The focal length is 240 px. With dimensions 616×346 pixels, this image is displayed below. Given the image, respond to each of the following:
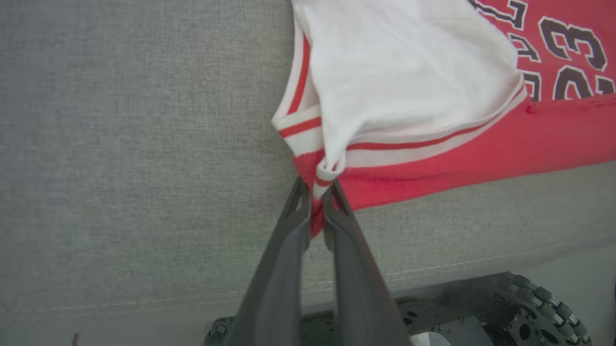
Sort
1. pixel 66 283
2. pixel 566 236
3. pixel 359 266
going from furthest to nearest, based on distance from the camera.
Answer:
pixel 566 236, pixel 66 283, pixel 359 266

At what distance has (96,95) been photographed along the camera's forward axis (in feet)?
0.390

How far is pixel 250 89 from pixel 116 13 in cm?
8.5

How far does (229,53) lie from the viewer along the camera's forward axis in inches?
5.21

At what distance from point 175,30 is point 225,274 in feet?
0.453

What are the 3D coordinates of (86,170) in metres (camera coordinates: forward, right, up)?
(0.115, -0.112, -0.003)

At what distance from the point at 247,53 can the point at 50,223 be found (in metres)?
0.134

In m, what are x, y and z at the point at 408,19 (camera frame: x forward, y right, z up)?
(0.146, 0.064, 0.092)

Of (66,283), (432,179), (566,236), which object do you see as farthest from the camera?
(566,236)

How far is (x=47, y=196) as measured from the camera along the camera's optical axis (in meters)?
0.111

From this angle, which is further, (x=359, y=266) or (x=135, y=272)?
(x=135, y=272)

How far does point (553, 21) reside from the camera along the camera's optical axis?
18.0 centimetres

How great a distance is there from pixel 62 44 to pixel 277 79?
117 millimetres

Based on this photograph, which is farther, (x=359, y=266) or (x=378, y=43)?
(x=378, y=43)

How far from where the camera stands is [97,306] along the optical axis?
0.368 feet

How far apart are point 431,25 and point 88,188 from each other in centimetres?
22.0

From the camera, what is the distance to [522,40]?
0.563 feet

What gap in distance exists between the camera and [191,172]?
0.124 m

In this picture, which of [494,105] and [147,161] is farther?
[494,105]

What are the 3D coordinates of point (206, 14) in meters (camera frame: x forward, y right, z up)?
(0.133, -0.058, 0.086)

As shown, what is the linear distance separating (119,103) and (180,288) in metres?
0.102

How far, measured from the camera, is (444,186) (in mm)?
154

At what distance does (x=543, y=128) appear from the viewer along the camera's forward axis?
0.174 m
